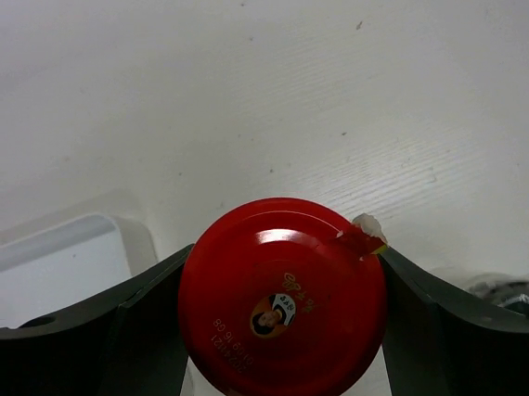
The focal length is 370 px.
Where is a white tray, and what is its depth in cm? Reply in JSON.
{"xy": [60, 265], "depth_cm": 27.1}
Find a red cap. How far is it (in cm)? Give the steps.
Location: (283, 306)
Edge pixels: (178, 305), (385, 305)
Span in the image = 385 − 178 = 207 px
True span ≈ 6.1 cm
Distance = focal length × true span ÷ span in the image = 370 × 6.1 ÷ 207 = 10.9 cm
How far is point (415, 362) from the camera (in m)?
0.092
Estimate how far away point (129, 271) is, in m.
0.226
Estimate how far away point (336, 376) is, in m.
0.101
